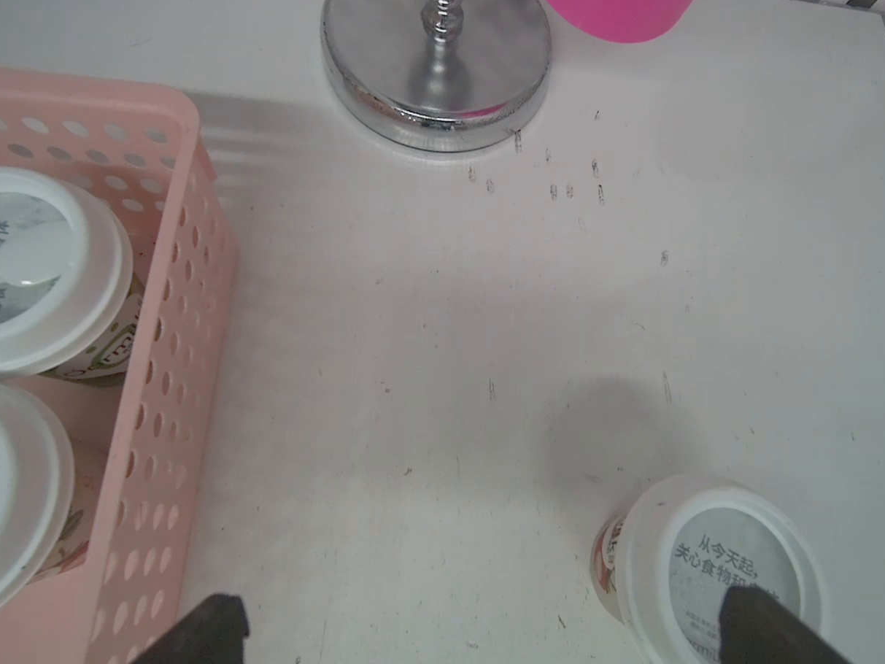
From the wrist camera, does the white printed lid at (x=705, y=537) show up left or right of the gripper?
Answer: right
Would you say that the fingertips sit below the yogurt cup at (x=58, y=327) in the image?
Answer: yes
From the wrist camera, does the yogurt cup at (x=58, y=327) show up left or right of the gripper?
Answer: left
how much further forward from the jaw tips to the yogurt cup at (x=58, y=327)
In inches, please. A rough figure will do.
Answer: 3
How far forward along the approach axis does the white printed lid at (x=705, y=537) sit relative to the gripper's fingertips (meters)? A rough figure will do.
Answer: 0.07
